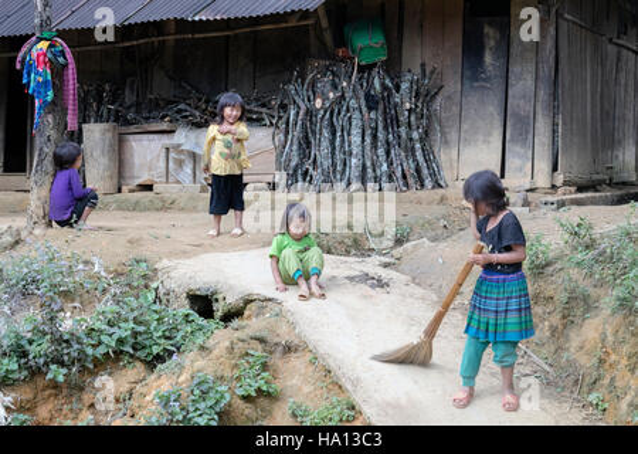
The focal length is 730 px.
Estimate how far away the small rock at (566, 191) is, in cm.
875.8
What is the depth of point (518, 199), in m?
7.752
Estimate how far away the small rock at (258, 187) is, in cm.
945.3
